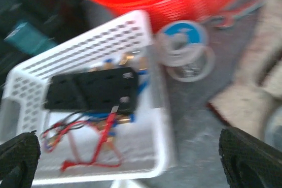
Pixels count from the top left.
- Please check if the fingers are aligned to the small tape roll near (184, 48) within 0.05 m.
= no
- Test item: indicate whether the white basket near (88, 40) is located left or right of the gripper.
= left
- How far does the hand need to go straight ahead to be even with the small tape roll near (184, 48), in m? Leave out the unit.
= 0.159
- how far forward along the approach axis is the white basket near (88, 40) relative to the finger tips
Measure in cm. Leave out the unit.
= 23.9
